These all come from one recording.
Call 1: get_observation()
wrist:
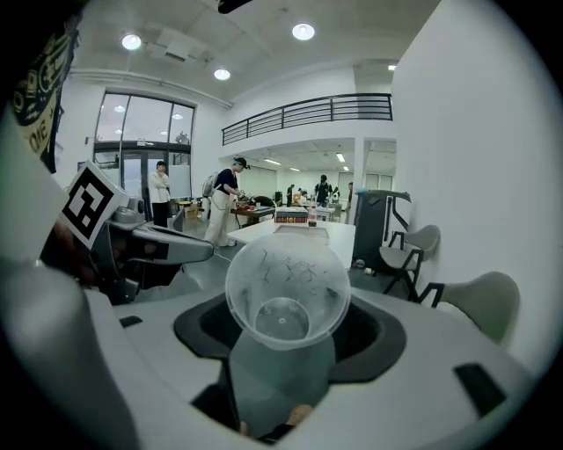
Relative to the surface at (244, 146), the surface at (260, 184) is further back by 2.18 m.
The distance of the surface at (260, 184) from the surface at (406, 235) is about 6.34 m.
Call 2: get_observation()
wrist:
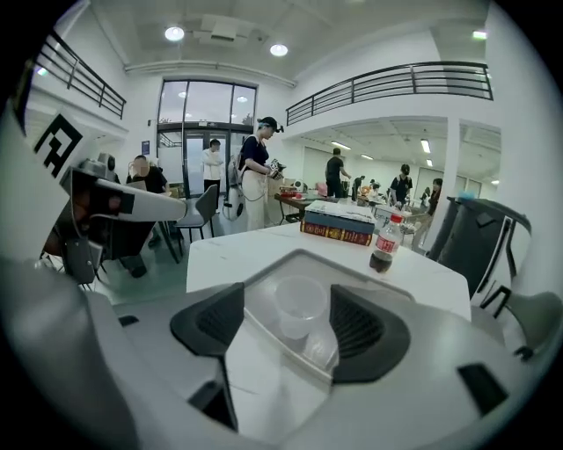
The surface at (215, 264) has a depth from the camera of 0.31 m.
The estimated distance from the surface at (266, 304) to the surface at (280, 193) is 1.72 m.
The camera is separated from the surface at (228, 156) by 4.46 m.
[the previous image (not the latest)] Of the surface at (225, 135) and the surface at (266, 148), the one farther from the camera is the surface at (225, 135).
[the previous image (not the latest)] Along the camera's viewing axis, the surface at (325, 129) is 2.87 m out.
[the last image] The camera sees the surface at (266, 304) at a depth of 0.21 m.
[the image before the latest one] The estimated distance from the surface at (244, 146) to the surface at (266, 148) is 0.92 m.
